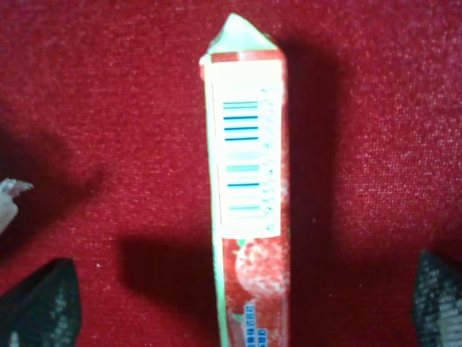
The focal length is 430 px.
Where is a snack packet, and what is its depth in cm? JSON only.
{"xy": [242, 65], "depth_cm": 8.2}
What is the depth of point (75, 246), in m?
0.139
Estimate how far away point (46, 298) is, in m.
0.095
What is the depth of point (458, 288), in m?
0.093
